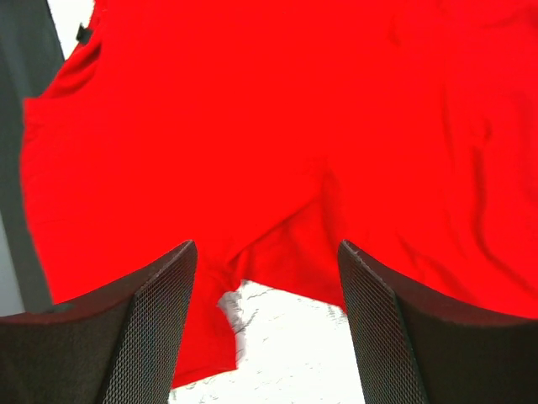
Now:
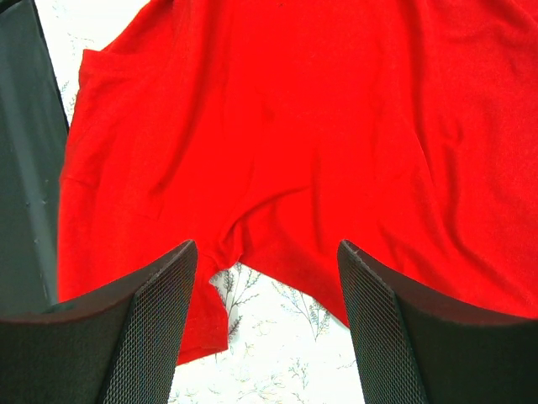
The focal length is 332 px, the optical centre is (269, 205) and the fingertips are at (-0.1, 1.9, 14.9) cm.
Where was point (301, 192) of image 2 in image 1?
[311, 208]
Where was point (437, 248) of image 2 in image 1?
[463, 259]
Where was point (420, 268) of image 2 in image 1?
[445, 281]
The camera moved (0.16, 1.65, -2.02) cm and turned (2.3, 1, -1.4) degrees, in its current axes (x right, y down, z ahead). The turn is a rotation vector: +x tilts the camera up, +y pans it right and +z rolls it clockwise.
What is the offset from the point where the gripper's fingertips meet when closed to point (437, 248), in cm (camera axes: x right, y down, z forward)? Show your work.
Match in image 1: (463, 259)
Lens distortion: small
Without the rotation = (463, 259) rotated by (-2.3, -1, 1.4) degrees = (455, 277)
Shift in y = 277 − 248 = 29 px
Pixels from centre = 277 − 205 = 72 px
Depth = (focal length × move down − pixels from centre × move ahead) ÷ shift = (332 × 1.65 − 72 × (-2.02)) ÷ 29 = (547.8 − (-145.44)) ÷ 29 = 693.24 ÷ 29 = 23.9 cm
Right of the camera = (x − centre x) × depth ÷ focal length = (437 − 269) × 23.9 ÷ 332 = 12.1 cm
Down from the camera = (y − centre y) × depth ÷ focal length = (248 − 205) × 23.9 ÷ 332 = 3.1 cm
Offset = (right, down, depth) − fingertips = (12.1, 3.1, 23.9) − (-0.1, 1.9, 14.9) = (12.2, 1.2, 9.0) cm
Between the fingers? no
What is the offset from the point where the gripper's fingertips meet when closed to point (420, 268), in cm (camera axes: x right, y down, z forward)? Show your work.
Match in image 1: (445, 281)
Lens distortion: small
Without the rotation = (445, 281) rotated by (-2.3, -1, 1.4) degrees = (437, 299)
Shift in y = 299 − 268 = 31 px
Pixels from centre = 299 − 205 = 94 px
Depth = (focal length × move down − pixels from centre × move ahead) ÷ shift = (332 × 1.65 − 94 × (-2.02)) ÷ 31 = (547.8 − (-189.88)) ÷ 31 = 737.68 ÷ 31 = 23.8 cm
Right of the camera ≈ 11.0 cm
Down from the camera ≈ 4.6 cm
Offset = (right, down, depth) − fingertips = (11.0, 4.6, 23.8) − (-0.1, 1.9, 14.9) = (11.1, 2.7, 8.9) cm
Between the fingers? no
